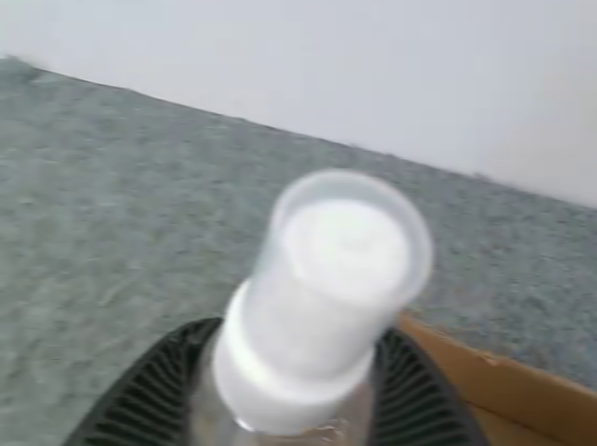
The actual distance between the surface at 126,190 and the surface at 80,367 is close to 0.144 meters.
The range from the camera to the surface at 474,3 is 0.336 meters.
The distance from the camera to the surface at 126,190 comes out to 0.391 meters.
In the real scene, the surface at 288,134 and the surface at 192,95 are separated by 0.109 meters, point to point.
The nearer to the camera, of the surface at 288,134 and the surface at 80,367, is the surface at 80,367.
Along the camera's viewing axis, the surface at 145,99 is 0.464 meters out.
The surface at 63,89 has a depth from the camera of 0.466 meters.
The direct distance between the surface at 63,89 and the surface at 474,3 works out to 0.367 meters.
